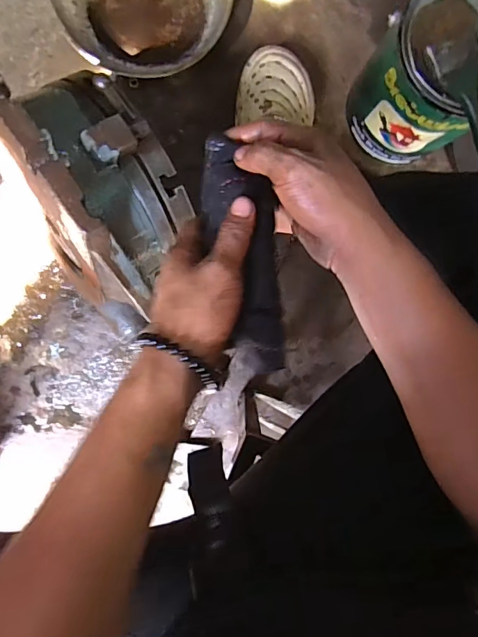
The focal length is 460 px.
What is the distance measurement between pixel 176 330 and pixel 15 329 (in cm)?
50.3

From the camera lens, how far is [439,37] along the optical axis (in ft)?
1.606

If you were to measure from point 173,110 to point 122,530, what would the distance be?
0.656 m

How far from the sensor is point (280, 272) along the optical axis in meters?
0.697

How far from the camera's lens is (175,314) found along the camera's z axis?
0.928ft

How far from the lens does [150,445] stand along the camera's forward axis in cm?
26.3

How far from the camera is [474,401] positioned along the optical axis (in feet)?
0.914

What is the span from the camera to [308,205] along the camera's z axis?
0.946ft

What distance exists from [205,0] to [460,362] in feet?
2.268

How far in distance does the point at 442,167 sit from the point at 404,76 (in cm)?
27.2

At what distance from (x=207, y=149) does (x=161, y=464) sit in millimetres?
217

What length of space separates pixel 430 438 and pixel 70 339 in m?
0.545

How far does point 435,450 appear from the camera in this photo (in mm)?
300

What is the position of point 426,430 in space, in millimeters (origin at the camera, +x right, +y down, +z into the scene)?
(126, 75, 304)

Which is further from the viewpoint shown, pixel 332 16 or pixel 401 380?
pixel 332 16

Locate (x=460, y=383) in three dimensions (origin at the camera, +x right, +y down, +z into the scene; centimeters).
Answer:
(13.9, 4.1, 28.3)

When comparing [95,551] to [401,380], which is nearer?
[95,551]

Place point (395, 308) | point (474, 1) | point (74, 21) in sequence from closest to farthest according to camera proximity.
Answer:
point (395, 308), point (474, 1), point (74, 21)

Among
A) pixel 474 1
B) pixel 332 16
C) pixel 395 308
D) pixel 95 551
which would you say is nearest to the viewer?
pixel 95 551

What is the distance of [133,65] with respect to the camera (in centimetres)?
67.7

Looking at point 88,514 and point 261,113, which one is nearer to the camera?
point 88,514

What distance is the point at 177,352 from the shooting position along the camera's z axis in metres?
0.272

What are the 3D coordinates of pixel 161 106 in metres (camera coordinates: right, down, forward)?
(-0.121, -0.336, 0.722)
